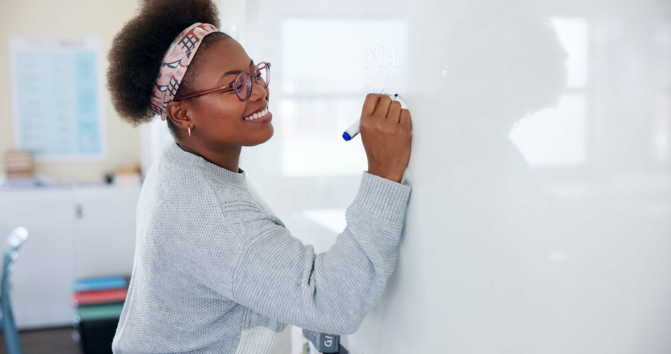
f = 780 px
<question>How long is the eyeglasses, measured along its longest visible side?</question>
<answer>0.20 metres</answer>
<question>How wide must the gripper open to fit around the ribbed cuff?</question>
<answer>0.09 metres</answer>
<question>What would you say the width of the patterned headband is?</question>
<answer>0.05 metres</answer>
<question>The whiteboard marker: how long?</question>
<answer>0.13 metres</answer>
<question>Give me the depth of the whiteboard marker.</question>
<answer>1.42 metres</answer>
